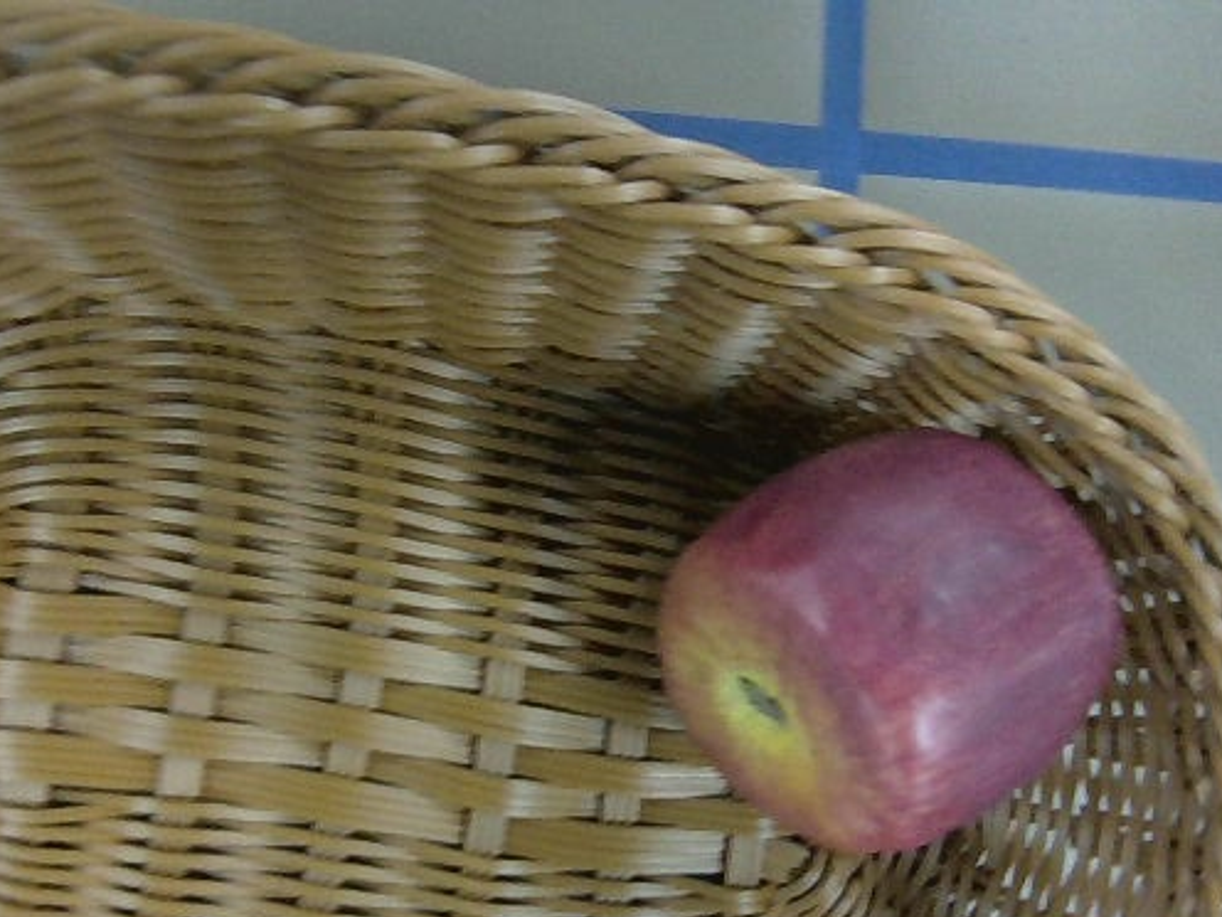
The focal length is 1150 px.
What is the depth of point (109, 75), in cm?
17.8
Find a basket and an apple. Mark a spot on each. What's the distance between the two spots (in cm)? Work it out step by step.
Basket: pixel (277, 400), depth ≈ 24.4 cm
Apple: pixel (890, 634), depth ≈ 20.2 cm
Gap in the image plane ≈ 12.9 cm
Depth gap = 24.4 − 20.2 = 4.2 cm
Straight-line distance = √(gap in the image plane² + depth gap²) = √(12.9² + 4.2²) = 13.6 cm
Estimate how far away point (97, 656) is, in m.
0.243
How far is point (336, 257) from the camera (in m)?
0.220
